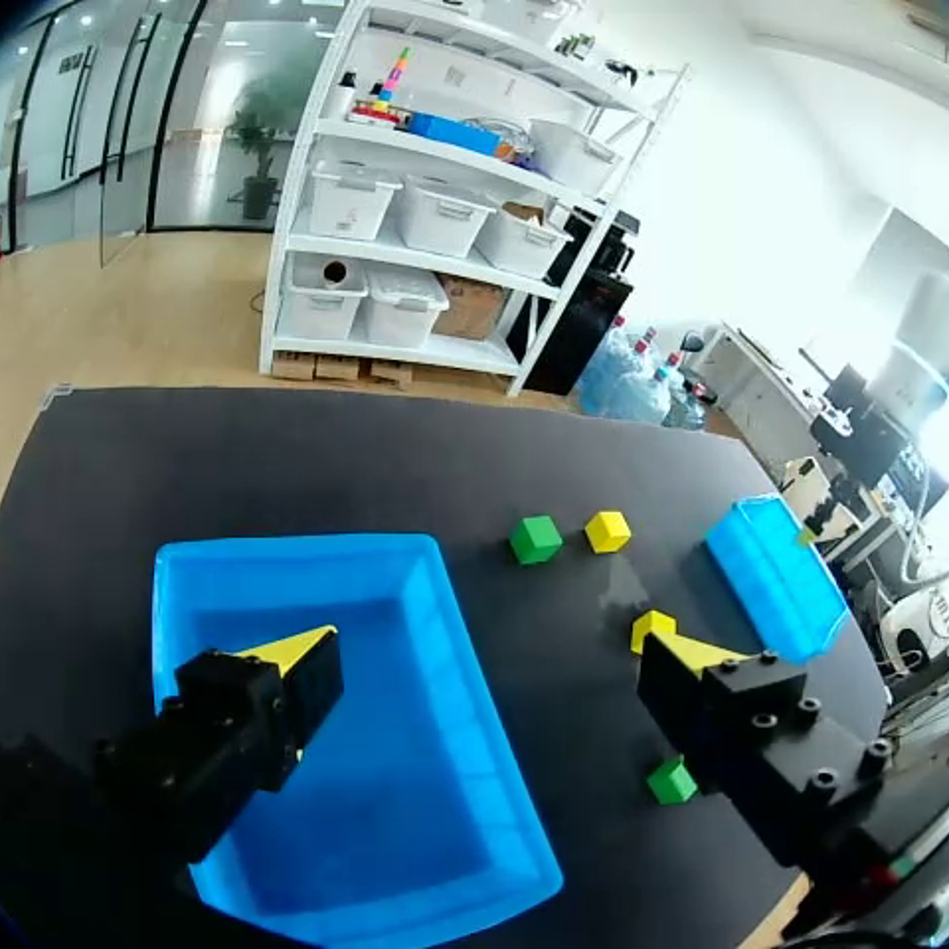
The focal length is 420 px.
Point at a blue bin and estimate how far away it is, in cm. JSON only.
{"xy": [779, 578], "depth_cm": 39.4}
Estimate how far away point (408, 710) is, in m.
0.240
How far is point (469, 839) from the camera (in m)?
0.191
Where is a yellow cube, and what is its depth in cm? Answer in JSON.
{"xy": [609, 532], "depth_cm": 38.9}
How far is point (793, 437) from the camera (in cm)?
256.6
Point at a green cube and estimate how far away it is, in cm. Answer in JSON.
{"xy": [534, 542], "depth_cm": 34.4}
